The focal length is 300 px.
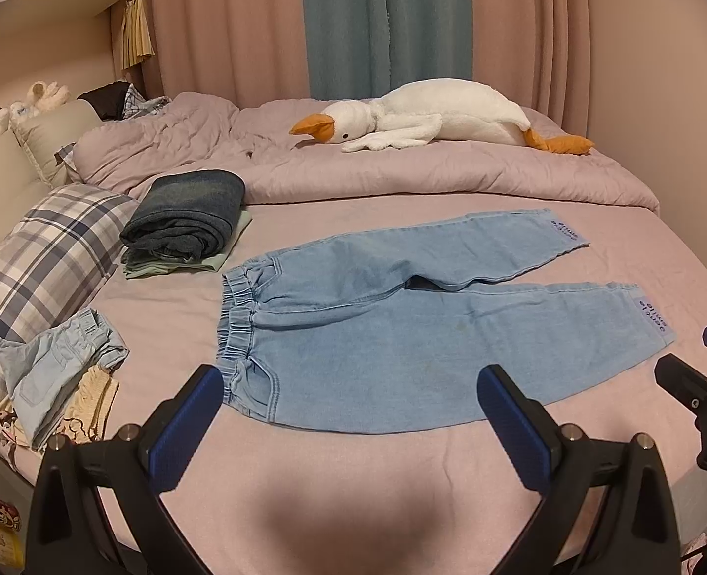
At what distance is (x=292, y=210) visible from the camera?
2.002 feet

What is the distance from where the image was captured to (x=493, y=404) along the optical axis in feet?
0.318

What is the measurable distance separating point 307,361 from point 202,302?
20.4 cm

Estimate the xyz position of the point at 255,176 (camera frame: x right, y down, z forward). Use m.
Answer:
(-0.212, -0.239, 0.604)

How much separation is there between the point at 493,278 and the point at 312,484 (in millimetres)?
356

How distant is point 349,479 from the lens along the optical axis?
0.235 meters

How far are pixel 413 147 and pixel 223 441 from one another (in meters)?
0.685

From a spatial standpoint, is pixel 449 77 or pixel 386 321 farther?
pixel 449 77

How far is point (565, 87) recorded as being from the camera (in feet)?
3.323

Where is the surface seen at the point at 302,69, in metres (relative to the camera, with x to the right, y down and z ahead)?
(-0.225, -0.967, 1.088)

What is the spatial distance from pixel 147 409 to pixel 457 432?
0.351m

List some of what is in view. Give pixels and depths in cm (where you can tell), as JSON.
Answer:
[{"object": "bed", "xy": [333, 516], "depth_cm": 20.9}, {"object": "plush goose", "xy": [431, 116], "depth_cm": 68.6}, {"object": "rumpled quilt", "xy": [402, 170], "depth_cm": 60.3}, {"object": "plaid pillow", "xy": [41, 265]}]

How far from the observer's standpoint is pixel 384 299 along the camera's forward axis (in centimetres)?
38.9

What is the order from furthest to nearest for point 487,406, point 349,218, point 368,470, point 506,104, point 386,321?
point 506,104
point 349,218
point 386,321
point 368,470
point 487,406

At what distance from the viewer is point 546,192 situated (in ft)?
1.940

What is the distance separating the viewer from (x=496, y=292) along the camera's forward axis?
1.295 ft

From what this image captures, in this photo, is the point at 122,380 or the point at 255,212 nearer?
the point at 122,380

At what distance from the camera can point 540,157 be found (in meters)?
0.638
